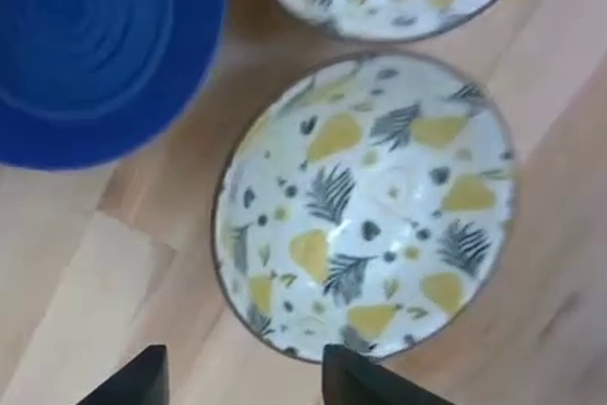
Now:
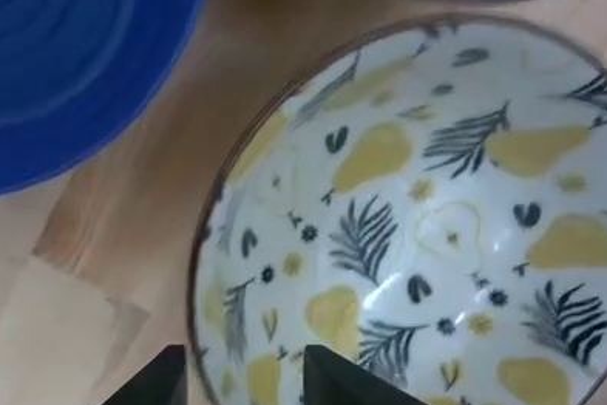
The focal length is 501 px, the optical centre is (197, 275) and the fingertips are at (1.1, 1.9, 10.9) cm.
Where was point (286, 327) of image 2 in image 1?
[275, 257]
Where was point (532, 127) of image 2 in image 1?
[436, 116]
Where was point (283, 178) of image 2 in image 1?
[272, 153]
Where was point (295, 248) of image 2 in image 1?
[282, 201]
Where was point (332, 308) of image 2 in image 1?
[308, 245]
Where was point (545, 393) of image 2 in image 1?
[449, 296]
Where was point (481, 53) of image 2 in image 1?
[394, 71]
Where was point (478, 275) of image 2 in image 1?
[411, 219]
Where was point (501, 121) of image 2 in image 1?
[417, 111]
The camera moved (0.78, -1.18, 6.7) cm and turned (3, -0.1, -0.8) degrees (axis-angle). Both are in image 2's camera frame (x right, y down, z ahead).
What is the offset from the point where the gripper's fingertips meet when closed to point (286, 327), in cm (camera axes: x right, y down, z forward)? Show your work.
Match in image 1: (275, 257)
Lens distortion: small
With the camera's turn undone = (275, 257) rotated by (-3, 0.1, 0.8) degrees = (276, 284)
Parallax in y = 284 - 327 = -43 px
Pixels from centre = 284 - 275 = 9 px
Depth = (focal length * move down - pixels from centre * move ahead) / parallax = (501 * (-1.18) - 9 * 6.7) / (-43) = (-591.18 - 60.3) / (-43) = -651.48 / (-43) = 15.2 cm
Right of the camera = (x - centre x) * depth / focal length = (286 - 197) * 15.2 / 501 = 2.7 cm
Down from the camera = (y - centre y) * depth / focal length = (327 - 275) * 15.2 / 501 = 1.6 cm
From the fingertips = (right, down, depth) - fingertips = (2.7, 1.6, 15.2) - (1.1, 1.9, 10.9) = (1.6, -0.3, 4.3) cm
Between the fingers? no
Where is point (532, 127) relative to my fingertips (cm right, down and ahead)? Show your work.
Match in image 1: (436, 116)
Lens distortion: small
With the camera's turn undone = (436, 116) rotated by (-3, 0.1, 0.8) degrees = (436, 148)
Parallax in x = 436 - 532 = -96 px
Pixels from centre = 436 - 197 = 239 px
Depth = (focal length * move right - pixels from centre * move ahead) / parallax = (501 * 0.78 - 239 * 6.7) / (-96) = (390.78 - 1601.3) / (-96) = -1210.52 / (-96) = 12.6 cm
Right of the camera = (x - centre x) * depth / focal length = (532 - 197) * 12.6 / 501 = 8.4 cm
Down from the camera = (y - centre y) * depth / focal length = (127 - 275) * 12.6 / 501 = -3.7 cm
From the fingertips = (right, down, depth) - fingertips = (8.4, -3.7, 12.6) - (1.1, 1.9, 10.9) = (7.3, -5.6, 1.7) cm
Between the fingers? no
